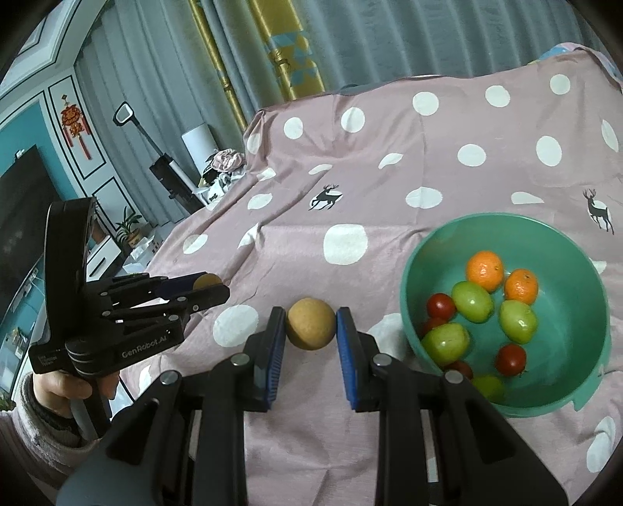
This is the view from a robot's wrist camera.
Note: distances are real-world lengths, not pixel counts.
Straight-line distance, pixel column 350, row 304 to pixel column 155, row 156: 204.5 centimetres.
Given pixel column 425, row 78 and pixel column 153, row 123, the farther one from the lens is pixel column 153, row 123.
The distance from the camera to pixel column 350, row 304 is 27.5 centimetres.
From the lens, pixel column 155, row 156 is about 154.0 centimetres away.
